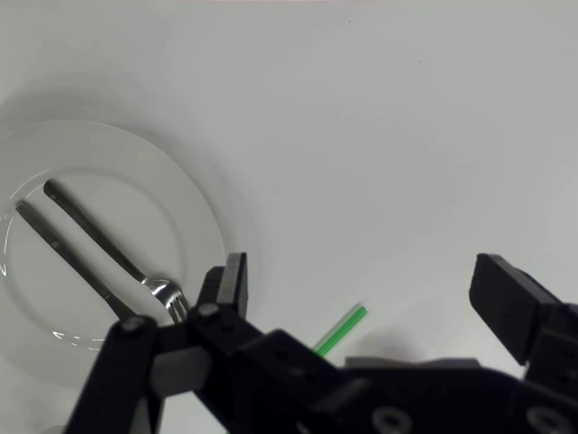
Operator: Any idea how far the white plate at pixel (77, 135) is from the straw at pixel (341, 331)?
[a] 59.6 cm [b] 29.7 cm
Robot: b
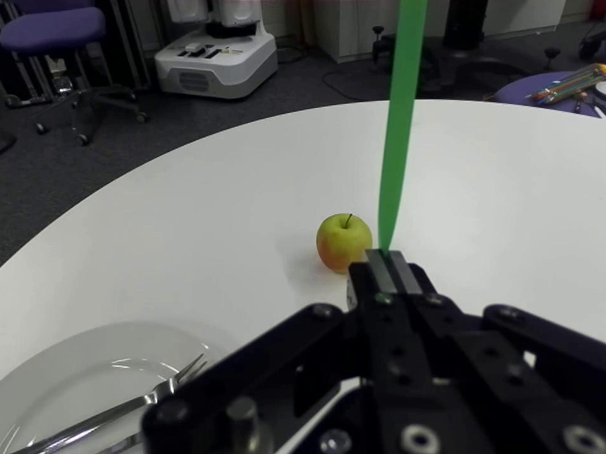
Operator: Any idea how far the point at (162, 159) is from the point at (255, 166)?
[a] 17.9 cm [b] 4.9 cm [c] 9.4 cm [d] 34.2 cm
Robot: a
